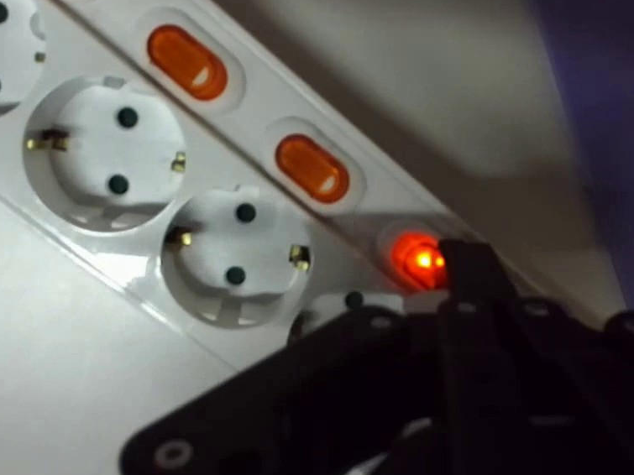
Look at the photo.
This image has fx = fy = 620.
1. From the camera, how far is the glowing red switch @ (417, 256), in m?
0.165 m
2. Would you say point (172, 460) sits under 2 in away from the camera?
No
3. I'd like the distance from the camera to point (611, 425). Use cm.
8.6 cm
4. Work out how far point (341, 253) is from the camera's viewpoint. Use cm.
16.8 cm
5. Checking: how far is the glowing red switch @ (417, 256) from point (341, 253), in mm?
21 mm
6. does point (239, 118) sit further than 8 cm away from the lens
Yes
